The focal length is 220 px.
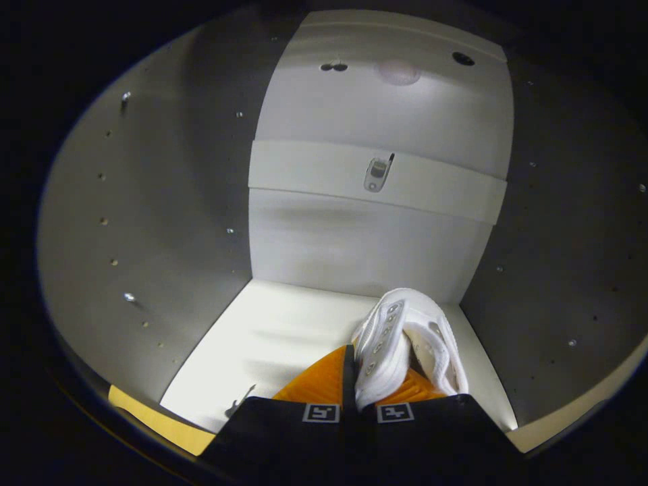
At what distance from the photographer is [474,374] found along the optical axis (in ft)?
0.502

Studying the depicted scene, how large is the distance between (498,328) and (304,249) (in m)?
0.273

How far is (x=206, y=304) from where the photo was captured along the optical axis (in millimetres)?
211

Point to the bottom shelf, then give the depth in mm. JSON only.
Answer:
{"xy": [268, 338], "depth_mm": 209}

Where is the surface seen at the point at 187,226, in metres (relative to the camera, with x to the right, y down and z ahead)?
(-0.125, -0.018, 0.173)

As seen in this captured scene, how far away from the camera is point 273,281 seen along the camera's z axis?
12.67 inches

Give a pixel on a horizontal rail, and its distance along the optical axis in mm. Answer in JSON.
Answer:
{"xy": [437, 192], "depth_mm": 235}

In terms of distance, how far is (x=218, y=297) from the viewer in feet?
0.766

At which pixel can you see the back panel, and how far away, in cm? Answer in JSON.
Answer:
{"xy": [368, 250], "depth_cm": 27.9}

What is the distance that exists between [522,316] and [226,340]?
1.018ft

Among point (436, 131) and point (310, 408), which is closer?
point (310, 408)

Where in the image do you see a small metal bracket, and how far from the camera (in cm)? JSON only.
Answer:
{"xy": [376, 173], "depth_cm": 24.1}

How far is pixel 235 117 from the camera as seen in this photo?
189 millimetres

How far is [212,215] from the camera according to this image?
21.0 cm

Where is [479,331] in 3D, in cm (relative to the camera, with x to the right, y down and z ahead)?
(19.8, 13.4, 21.4)

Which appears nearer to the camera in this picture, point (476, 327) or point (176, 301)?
point (176, 301)

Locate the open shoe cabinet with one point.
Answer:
(146,223)

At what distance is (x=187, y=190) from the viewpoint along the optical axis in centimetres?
16.1

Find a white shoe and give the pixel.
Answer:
(406,340)

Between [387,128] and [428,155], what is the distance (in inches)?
2.40

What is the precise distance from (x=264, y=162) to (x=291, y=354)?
251 mm

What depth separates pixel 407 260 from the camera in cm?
27.6

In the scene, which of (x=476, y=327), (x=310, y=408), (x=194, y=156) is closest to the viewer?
(x=310, y=408)
